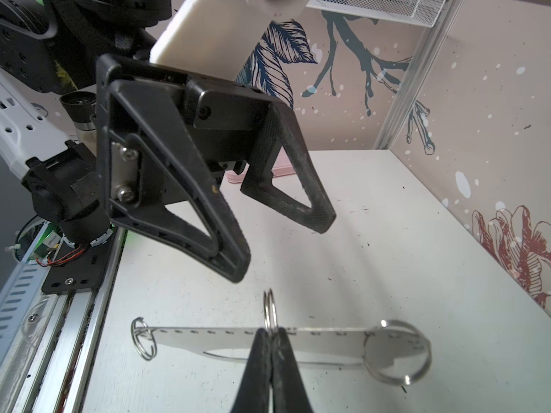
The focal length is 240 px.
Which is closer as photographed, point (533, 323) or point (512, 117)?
point (533, 323)

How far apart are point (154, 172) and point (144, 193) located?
0.038 feet

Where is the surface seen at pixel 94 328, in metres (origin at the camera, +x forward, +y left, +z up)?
(0.315, 0.240, -0.151)

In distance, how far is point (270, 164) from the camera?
16.6 cm

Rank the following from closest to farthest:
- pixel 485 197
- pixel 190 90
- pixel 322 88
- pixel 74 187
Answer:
pixel 190 90
pixel 74 187
pixel 485 197
pixel 322 88

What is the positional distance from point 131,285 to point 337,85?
656mm

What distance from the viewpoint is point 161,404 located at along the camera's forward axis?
27.3 cm

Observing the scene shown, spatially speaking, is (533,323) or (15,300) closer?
(15,300)

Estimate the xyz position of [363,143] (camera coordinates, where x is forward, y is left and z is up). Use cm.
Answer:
(81.7, -29.6, 20.2)

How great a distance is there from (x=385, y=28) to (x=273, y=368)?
2.476 ft

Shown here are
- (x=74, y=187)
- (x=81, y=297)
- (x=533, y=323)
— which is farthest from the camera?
(x=533, y=323)

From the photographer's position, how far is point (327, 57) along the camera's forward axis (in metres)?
0.61

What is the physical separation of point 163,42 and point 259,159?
0.269ft

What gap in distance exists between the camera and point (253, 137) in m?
0.17

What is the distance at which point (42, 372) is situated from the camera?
0.923 feet

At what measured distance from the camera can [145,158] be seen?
0.10 metres

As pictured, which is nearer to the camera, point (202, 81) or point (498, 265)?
point (202, 81)

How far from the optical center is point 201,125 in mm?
126

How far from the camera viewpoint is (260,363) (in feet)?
0.24

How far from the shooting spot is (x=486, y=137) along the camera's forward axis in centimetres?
54.2

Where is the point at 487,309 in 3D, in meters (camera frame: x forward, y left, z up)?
(0.418, -0.362, -0.164)

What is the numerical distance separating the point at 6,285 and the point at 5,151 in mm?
188

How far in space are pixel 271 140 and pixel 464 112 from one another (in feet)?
2.12
